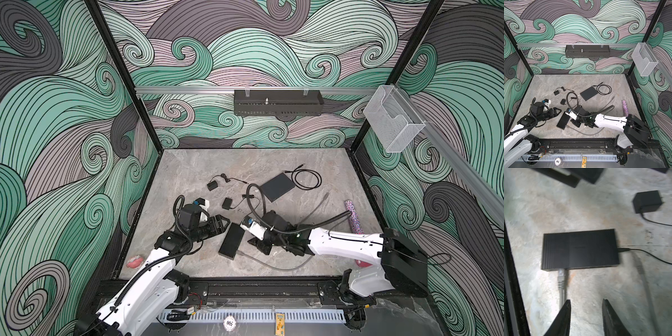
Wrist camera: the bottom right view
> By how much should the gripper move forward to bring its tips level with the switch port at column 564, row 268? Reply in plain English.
The approach-axis offset between the TCP and the switch port at column 564, row 268 is 7.9 cm.
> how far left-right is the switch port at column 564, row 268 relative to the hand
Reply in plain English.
The TCP must translate sideways to align with the switch port at column 564, row 268, by 3.8 cm to the left.
